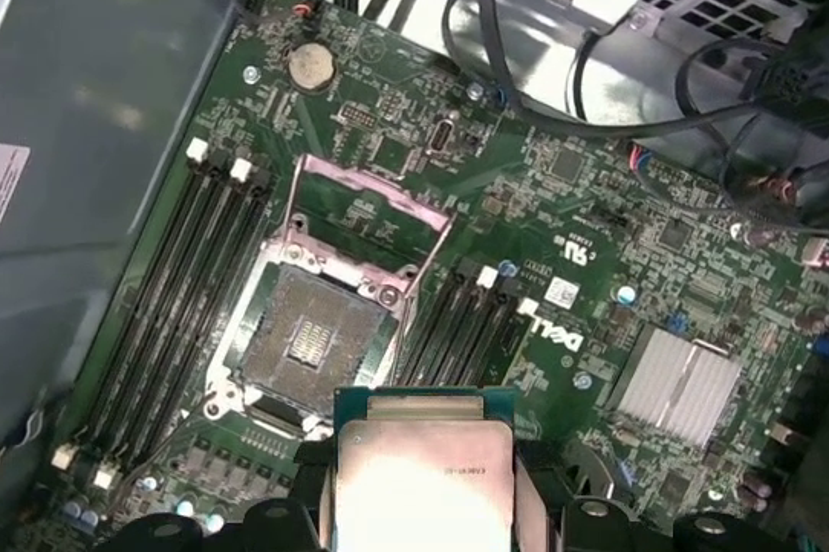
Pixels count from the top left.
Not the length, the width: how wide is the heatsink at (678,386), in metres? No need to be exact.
The heatsink at (678,386): about 0.05 m.
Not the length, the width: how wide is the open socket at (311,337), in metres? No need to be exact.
The open socket at (311,337): about 0.08 m.
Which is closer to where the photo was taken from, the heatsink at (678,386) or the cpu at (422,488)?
The cpu, by the look of it.
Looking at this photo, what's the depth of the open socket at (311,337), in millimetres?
It's 274 mm away.
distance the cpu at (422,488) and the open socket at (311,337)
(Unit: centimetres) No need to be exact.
Estimated: 14 cm.
